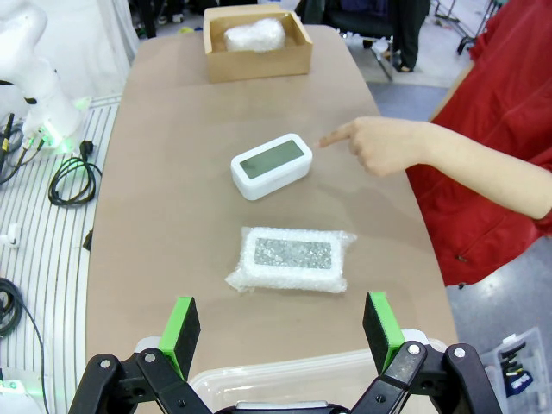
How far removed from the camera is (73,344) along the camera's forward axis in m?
0.514

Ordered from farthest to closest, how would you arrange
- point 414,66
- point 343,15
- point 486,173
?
point 414,66 > point 343,15 > point 486,173

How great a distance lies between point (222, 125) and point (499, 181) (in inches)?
20.25

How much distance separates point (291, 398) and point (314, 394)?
32 mm

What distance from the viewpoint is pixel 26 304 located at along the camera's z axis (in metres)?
0.543

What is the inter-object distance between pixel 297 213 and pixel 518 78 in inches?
18.40

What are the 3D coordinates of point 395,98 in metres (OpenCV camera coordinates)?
(0.846, -0.820, 2.032)

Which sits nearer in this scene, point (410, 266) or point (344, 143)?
point (410, 266)

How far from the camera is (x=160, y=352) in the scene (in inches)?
3.81

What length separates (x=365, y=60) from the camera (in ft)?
7.332

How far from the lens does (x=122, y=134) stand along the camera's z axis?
1.996 ft

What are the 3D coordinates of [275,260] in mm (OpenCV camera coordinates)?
(-1, 65, 433)

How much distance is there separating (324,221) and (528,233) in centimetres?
39.1

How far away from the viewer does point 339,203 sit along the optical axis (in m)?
0.546

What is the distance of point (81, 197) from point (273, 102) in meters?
0.523

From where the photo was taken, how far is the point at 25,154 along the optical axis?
0.710 metres

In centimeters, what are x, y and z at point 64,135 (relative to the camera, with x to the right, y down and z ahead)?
(-61.5, -22.6, 74.6)

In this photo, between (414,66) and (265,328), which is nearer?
(265,328)

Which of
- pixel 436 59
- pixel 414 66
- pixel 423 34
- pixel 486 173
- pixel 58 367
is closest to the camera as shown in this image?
pixel 486 173

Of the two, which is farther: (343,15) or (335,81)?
(343,15)

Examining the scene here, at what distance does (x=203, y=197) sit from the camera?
1.773 ft

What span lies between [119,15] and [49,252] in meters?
1.750

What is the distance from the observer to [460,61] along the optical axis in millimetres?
2429
